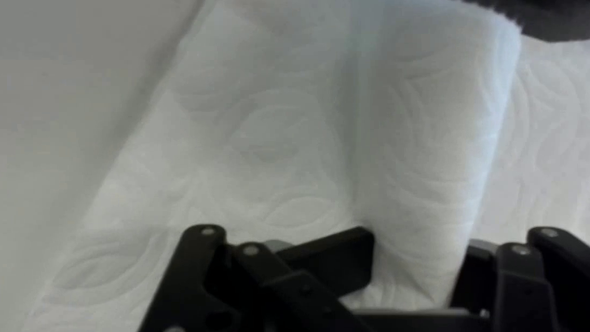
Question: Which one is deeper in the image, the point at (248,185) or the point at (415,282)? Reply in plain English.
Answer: Depth comparison of the point at (415,282) and the point at (248,185): the farther is the point at (248,185).

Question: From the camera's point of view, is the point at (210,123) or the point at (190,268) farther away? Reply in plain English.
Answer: Of the point at (190,268) and the point at (210,123), the one farther from the camera is the point at (210,123).

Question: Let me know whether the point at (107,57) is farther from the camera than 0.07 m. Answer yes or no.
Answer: yes

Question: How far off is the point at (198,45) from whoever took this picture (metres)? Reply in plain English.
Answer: The depth at the point at (198,45) is 0.161 m.

